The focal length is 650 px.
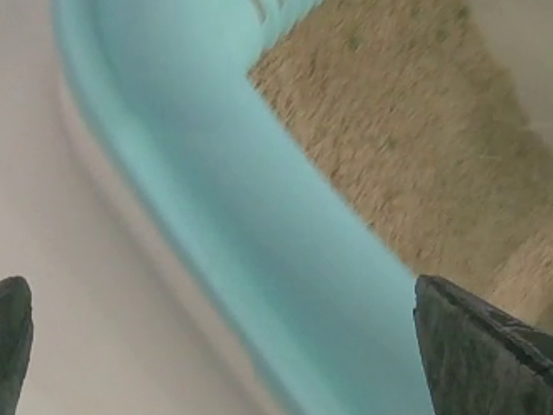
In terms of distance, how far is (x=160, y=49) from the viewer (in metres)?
0.21

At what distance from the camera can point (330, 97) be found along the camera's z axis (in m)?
0.38

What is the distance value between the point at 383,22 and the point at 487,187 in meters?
0.13

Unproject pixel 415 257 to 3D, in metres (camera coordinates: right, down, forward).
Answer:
(0.082, 0.030, 0.390)

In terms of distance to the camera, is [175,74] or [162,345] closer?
[175,74]

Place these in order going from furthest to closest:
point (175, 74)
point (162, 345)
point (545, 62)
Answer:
1. point (545, 62)
2. point (162, 345)
3. point (175, 74)

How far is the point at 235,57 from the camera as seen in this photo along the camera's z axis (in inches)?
8.43

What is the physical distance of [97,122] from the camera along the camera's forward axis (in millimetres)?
203

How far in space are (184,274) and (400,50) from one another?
0.828ft

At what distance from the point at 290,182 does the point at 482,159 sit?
262 millimetres

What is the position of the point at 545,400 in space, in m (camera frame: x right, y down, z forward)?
(0.037, 0.027, 0.091)

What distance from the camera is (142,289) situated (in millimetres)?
295

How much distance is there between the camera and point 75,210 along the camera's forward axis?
0.28m

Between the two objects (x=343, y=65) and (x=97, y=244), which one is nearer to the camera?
(x=97, y=244)

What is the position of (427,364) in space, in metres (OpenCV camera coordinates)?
(0.033, 0.034, 0.144)

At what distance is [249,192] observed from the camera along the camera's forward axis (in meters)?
0.21

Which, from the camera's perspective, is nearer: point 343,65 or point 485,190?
point 343,65

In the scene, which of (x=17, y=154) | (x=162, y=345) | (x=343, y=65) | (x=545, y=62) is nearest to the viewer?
(x=17, y=154)

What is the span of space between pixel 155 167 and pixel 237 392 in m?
0.15

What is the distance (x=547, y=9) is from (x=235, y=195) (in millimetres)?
286

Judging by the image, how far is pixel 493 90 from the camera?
0.44 metres

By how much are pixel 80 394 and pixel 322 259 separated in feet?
0.43

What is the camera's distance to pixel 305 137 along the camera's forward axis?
14.27 inches
